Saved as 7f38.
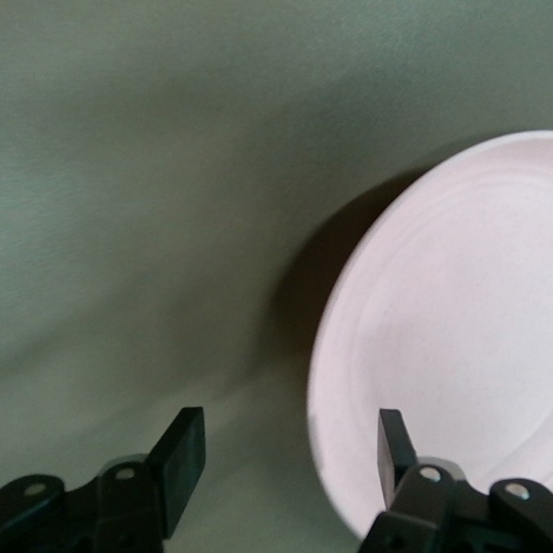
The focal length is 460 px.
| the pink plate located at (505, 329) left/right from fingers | right 10cm |
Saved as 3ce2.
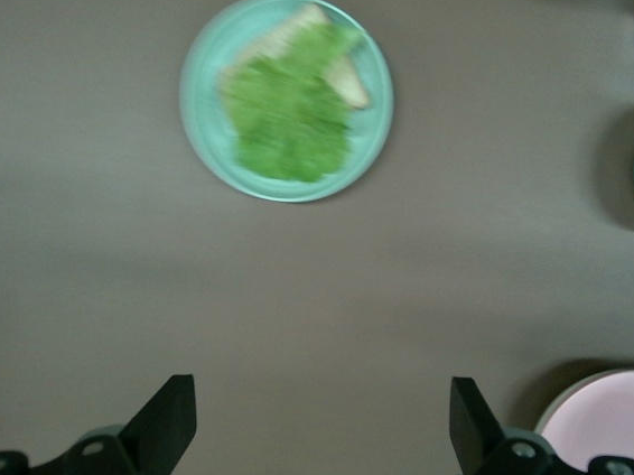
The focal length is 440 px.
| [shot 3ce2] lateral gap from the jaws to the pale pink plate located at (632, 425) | right 31cm |
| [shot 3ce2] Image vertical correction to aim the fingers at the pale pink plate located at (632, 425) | down |
